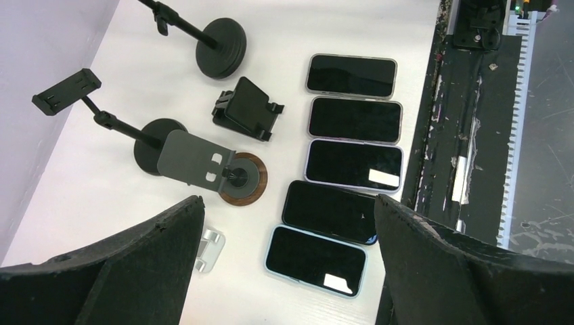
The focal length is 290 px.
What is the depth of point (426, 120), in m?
0.469
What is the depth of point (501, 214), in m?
0.411
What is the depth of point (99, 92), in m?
0.628
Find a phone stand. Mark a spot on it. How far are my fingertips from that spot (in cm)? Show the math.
Where the fingertips would meet: at (287, 200), depth ≈ 14.9 cm
Phone stand: at (244, 113), depth ≈ 46.0 cm
Forward = object depth − fingertip depth = 46.0 − 14.9 = 31.1 cm
Right of the fingertips ≈ -7.3 cm
Down from the fingertips ≈ -9.7 cm
Distance = √(forward² + right² + down²) = √(31.1² + (-7.3)² + (-9.7)²) = 33.4 cm
